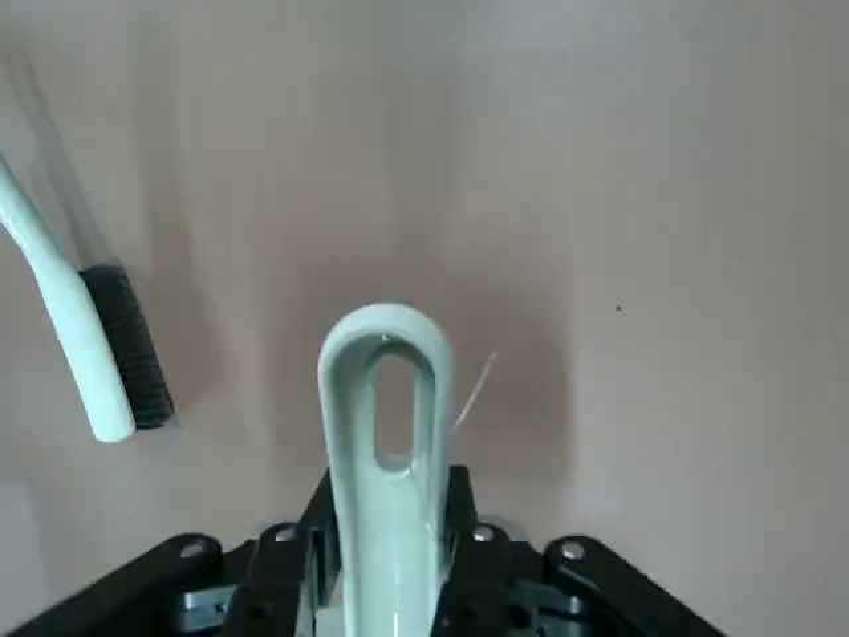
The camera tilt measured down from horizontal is 75°.
